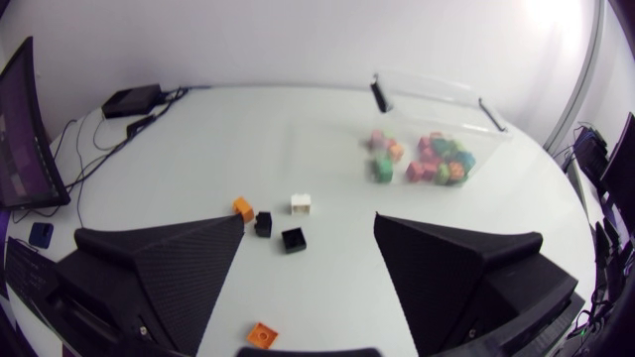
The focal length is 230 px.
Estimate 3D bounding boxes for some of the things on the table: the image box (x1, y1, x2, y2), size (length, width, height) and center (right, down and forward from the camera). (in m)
orange plastic block: [247, 322, 278, 349]; [0.034, 0.031, 0.019]; [-0.070, 0.214, 0.242] m
black plastic block: [282, 228, 307, 254]; [0.036, 0.032, 0.022]; [-0.035, 0.100, 0.340] m
black plastic block: [255, 211, 272, 238]; [0.031, 0.024, 0.032]; [-0.083, 0.078, 0.347] m
white plastic block: [291, 194, 311, 214]; [0.029, 0.018, 0.031]; [-0.029, 0.045, 0.381] m

